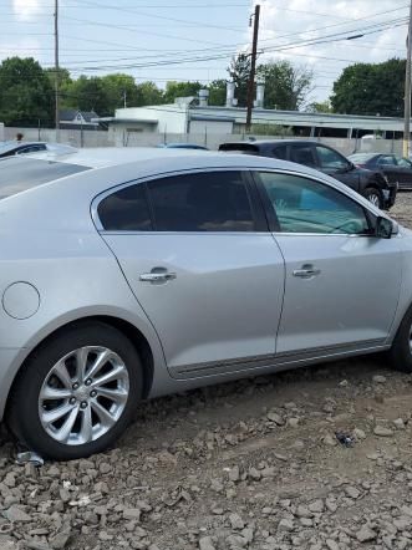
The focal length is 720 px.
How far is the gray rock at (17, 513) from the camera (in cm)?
317.6
